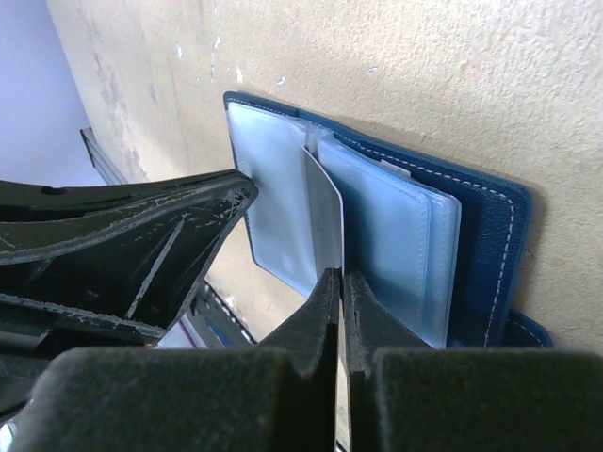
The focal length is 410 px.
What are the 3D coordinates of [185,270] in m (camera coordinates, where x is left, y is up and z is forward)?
(0.055, -0.021, 0.201)

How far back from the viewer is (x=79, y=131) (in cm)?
69.1

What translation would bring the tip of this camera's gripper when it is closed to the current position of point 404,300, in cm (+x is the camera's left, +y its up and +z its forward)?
(-1.9, -0.7, -1.7)

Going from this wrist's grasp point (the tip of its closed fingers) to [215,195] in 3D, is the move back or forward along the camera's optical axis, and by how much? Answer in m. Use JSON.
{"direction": "forward", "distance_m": 0.040}

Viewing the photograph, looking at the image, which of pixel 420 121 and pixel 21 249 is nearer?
pixel 420 121

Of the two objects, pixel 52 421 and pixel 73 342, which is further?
pixel 73 342

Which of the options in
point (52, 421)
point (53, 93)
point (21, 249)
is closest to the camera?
point (52, 421)

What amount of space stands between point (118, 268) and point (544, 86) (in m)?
0.17

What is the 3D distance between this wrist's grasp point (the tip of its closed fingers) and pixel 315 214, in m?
0.03

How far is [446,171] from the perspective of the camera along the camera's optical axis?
0.366 feet

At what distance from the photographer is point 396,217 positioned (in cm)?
12.2

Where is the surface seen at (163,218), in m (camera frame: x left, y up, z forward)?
(0.058, 0.003, 0.180)

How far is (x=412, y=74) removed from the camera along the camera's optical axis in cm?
11.4

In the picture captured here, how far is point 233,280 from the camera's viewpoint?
13.41 inches

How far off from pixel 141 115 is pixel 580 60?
1.177 feet

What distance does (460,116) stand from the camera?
4.15 inches

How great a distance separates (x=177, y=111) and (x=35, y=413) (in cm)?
28.0

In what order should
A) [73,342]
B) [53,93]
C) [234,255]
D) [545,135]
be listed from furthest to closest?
[53,93], [234,255], [73,342], [545,135]

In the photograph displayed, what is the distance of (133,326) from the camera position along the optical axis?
0.18 metres

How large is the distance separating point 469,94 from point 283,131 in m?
0.09

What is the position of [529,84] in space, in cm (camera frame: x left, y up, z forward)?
(-5.1, 3.2, 8.7)

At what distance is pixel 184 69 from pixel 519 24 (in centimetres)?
21.0

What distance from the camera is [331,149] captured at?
144 mm

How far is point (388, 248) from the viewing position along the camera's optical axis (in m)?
0.13

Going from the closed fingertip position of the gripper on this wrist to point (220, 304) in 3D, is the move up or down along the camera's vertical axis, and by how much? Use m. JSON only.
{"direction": "down", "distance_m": 0.057}

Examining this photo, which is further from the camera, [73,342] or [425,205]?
[73,342]

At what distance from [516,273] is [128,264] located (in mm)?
153
